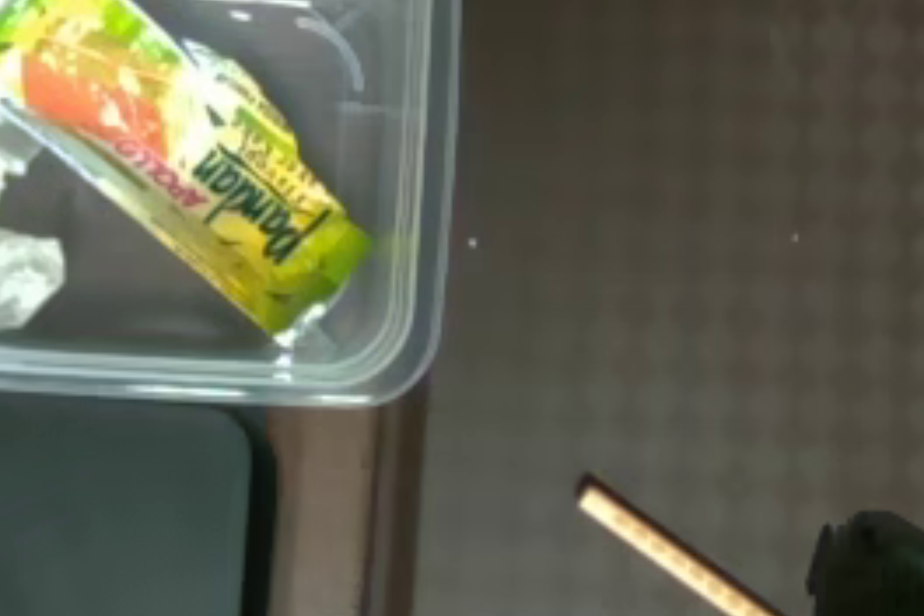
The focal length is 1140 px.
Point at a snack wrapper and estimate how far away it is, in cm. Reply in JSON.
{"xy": [138, 103], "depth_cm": 35.3}
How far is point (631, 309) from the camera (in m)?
0.37
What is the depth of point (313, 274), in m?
0.35
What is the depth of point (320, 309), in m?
0.35
